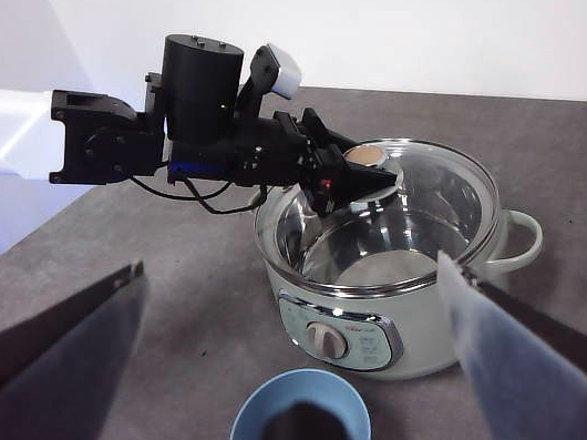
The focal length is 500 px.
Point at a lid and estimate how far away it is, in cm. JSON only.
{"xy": [372, 248], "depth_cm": 60.1}
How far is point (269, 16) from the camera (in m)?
0.99
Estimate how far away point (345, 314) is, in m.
0.42
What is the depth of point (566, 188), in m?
0.64
